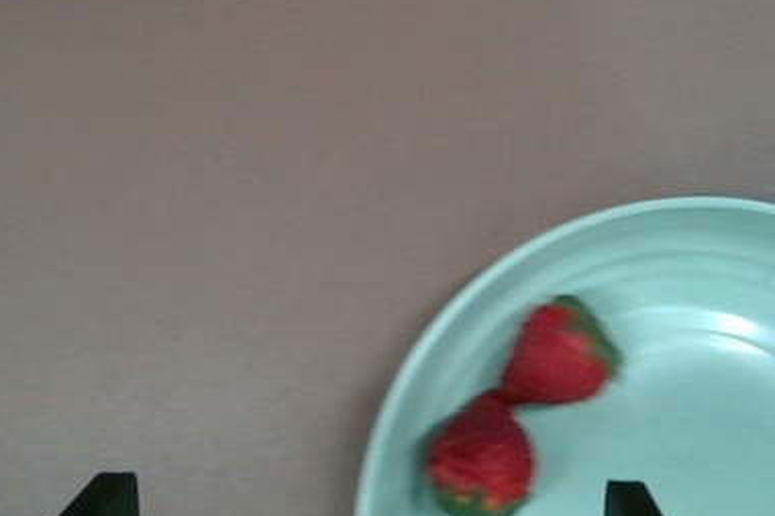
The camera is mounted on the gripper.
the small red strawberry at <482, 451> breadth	3.2 centimetres
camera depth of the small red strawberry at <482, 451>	22.4 centimetres
